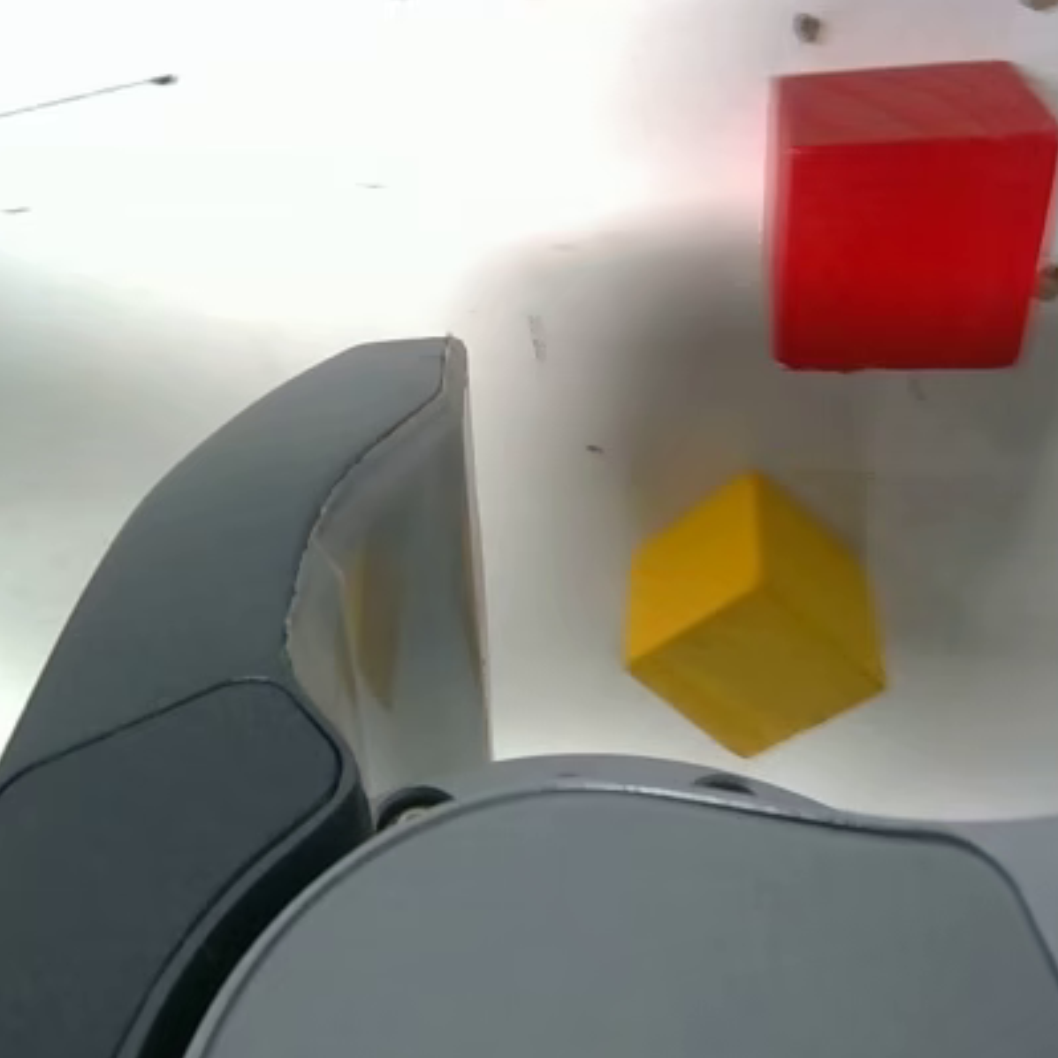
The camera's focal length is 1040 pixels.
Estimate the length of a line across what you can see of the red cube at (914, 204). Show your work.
Physical size ≈ 5.3 cm
Opposite edges: (914, 67), (914, 369)
Size in the image = 369 − 67 = 302 px
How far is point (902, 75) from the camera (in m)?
0.18
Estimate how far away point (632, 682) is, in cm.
28.9
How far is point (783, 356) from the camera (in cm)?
17.8
